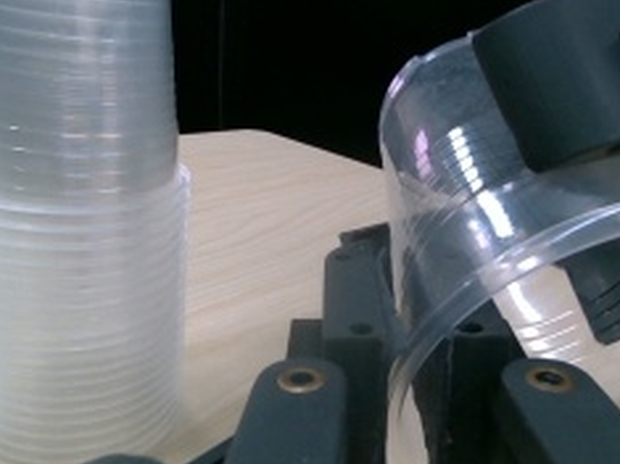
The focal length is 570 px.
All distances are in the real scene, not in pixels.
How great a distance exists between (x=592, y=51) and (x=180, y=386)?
0.616ft

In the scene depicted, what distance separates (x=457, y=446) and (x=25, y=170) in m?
0.129

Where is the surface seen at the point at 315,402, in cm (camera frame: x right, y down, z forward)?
(0.1, 2.0, 6.6)

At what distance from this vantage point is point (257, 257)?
36.3 cm

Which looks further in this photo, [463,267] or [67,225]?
[67,225]

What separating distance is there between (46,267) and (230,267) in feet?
0.610

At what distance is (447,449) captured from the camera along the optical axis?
7.8 centimetres

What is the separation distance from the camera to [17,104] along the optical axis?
14.8cm

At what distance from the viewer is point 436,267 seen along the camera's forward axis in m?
0.083

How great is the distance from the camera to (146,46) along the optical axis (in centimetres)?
16.3

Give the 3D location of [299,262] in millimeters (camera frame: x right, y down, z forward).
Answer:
(-6, 19, 363)

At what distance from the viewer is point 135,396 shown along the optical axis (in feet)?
0.620

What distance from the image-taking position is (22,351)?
0.561 feet

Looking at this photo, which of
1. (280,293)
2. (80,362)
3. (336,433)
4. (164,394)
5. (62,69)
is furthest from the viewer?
(280,293)

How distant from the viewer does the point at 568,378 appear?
68 millimetres

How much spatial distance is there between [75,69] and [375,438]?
0.399 ft

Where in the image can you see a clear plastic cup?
[465,201]

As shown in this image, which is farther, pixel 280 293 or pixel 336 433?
pixel 280 293
